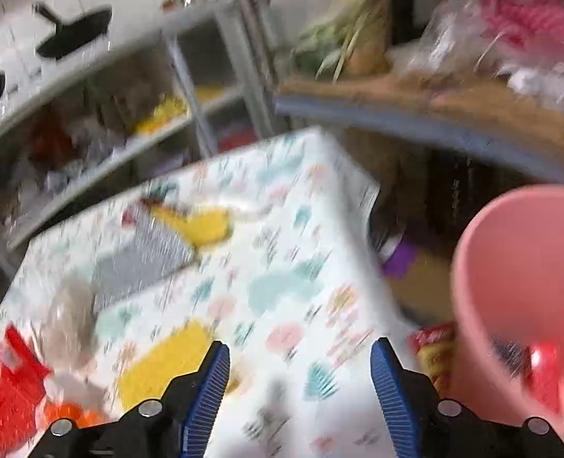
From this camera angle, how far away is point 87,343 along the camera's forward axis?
0.239 metres

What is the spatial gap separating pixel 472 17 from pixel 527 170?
7.51 inches

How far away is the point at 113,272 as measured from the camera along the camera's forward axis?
0.977 ft

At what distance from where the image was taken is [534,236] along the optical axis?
21.9 centimetres

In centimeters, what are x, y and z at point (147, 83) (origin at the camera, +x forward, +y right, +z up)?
(116.2, -56.5, 62.2)

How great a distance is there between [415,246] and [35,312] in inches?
28.59

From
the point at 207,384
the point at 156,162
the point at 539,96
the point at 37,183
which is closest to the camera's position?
the point at 207,384

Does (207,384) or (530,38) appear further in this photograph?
(530,38)

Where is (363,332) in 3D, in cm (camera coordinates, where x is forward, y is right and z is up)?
(17.0, 4.6, -5.8)

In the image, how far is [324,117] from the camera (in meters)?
0.492

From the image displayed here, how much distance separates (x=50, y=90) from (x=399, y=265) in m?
1.013

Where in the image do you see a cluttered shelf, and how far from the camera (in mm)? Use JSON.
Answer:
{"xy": [481, 129], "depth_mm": 282}

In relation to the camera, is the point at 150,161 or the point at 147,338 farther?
the point at 150,161

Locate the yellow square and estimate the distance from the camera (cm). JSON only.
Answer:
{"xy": [167, 363], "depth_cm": 18.2}

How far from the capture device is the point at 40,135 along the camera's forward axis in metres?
0.887

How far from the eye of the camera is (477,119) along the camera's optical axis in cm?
28.3

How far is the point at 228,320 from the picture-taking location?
0.218 meters

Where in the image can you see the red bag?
[3,406]

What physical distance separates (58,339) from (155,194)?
16.9 centimetres

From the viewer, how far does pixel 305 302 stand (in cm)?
21.0
